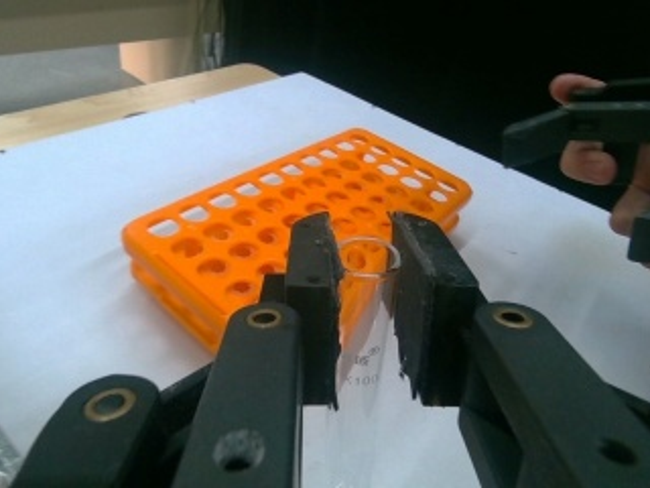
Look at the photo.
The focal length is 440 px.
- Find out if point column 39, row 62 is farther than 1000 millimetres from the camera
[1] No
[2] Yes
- [2] Yes
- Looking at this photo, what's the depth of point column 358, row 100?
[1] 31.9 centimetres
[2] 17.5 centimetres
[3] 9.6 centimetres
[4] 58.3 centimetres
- [4] 58.3 centimetres
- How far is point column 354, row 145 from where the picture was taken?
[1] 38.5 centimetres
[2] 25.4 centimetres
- [1] 38.5 centimetres
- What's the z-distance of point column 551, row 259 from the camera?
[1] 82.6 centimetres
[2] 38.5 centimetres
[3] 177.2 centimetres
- [2] 38.5 centimetres
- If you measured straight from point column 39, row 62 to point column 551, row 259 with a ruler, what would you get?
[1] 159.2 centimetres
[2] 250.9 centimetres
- [2] 250.9 centimetres
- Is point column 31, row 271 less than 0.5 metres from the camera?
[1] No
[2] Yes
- [2] Yes
